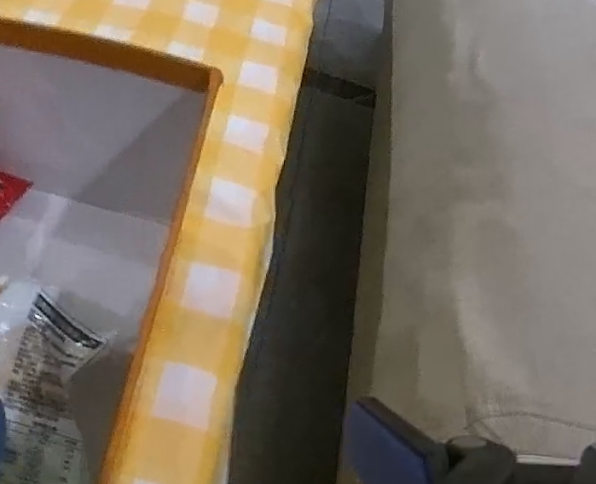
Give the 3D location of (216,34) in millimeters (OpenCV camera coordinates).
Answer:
(-60, -162, 477)

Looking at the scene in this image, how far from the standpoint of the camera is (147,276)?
329 millimetres

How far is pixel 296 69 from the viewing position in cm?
48.2

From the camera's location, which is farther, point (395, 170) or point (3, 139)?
point (395, 170)

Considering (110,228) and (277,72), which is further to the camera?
(277,72)

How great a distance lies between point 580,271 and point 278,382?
42.6 centimetres

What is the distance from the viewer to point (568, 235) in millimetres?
493

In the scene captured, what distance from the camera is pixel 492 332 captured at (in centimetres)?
44.4

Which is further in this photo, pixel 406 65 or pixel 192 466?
pixel 406 65

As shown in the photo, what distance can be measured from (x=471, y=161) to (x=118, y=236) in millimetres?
351

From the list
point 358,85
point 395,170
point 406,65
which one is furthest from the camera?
point 358,85

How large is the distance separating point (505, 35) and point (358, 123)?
18.46 inches

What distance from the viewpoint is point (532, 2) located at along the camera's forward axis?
29.04 inches

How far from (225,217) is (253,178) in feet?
0.129

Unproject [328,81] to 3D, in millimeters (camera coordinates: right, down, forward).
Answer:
(63, -300, 1176)

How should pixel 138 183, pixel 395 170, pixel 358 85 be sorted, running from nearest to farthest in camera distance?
1. pixel 138 183
2. pixel 395 170
3. pixel 358 85

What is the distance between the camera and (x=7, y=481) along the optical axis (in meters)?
0.207

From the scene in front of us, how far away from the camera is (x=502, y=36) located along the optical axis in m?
0.676

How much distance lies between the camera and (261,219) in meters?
0.382

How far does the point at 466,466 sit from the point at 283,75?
414 millimetres

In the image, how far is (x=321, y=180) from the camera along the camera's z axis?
3.329 ft

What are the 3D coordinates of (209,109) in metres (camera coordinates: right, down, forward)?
(-0.034, -0.053, 0.248)
